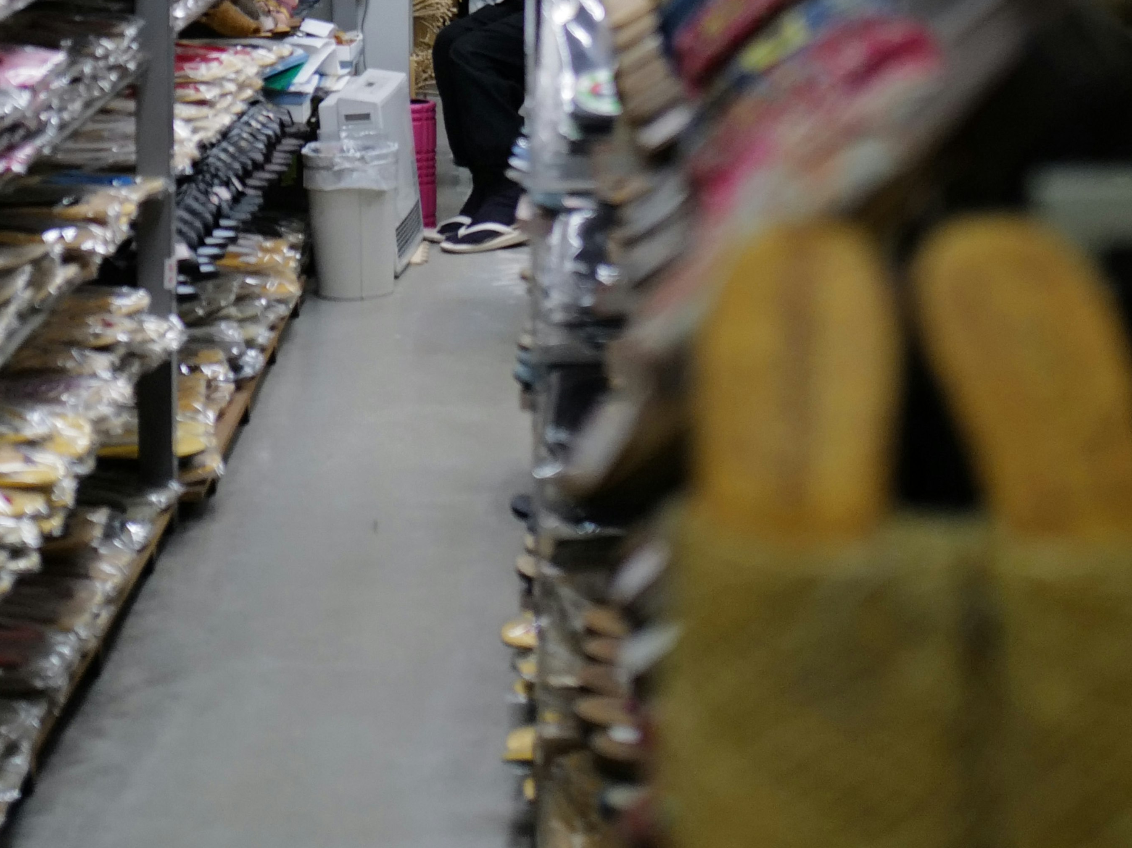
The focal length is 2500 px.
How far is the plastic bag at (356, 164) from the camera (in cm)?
821.1
